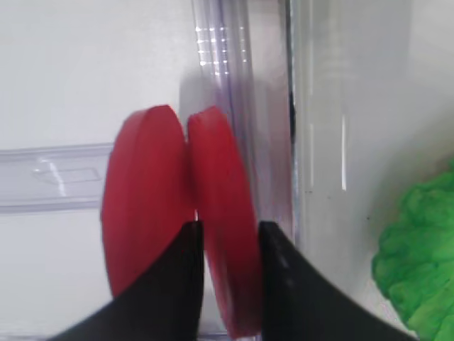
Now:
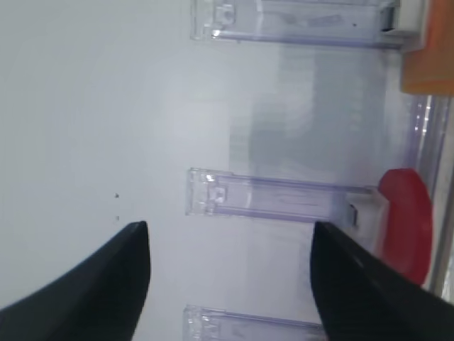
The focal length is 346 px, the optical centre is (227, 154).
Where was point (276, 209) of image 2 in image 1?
[44, 193]
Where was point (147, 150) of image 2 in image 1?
out of view
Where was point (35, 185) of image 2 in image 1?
out of view
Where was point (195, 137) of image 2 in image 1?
out of view
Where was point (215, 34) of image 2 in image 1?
out of view
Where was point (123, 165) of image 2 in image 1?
out of view
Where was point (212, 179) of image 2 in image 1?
out of view
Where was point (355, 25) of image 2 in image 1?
out of view
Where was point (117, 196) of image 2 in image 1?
out of view
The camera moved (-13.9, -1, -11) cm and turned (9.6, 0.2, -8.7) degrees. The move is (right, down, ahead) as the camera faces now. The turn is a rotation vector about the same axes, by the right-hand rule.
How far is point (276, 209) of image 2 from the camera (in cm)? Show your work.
Same point in image 1: (44, 193)
Lens distortion: small
Corrected for the turn = (44, 193) rotated by (-9.6, -0.2, 8.7) degrees = (29, 224)
Shift in x = 29 - 276 = -247 px
Pixels from centre = 29 - 227 = -198 px
Depth = (focal length * move right - pixels from centre * move ahead) / shift = (346 * (-13.9) - (-198) * (-11)) / (-247) = (-4809.4 - 2178) / (-247) = -6987.4 / (-247) = 28.3 cm
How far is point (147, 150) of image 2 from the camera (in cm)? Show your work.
Same point in image 1: out of view, so can't triangulate
Depth ~ 28.9 cm
